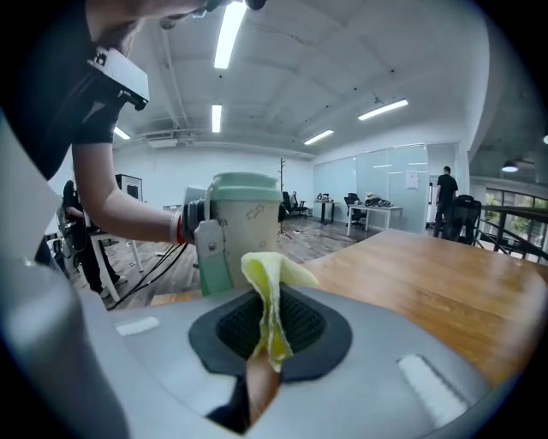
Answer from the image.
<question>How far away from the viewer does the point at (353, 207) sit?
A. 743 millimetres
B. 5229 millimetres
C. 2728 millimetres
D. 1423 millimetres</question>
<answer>C. 2728 millimetres</answer>
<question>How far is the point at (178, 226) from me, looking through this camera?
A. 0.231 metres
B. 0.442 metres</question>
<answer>A. 0.231 metres</answer>
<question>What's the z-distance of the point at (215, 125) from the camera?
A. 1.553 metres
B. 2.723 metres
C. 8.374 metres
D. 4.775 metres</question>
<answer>B. 2.723 metres</answer>
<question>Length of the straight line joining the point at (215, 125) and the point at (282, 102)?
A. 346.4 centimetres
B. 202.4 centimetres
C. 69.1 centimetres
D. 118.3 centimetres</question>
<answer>B. 202.4 centimetres</answer>
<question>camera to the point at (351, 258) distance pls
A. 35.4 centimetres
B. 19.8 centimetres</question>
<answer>A. 35.4 centimetres</answer>
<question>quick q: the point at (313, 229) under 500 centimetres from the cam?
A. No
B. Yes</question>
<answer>B. Yes</answer>
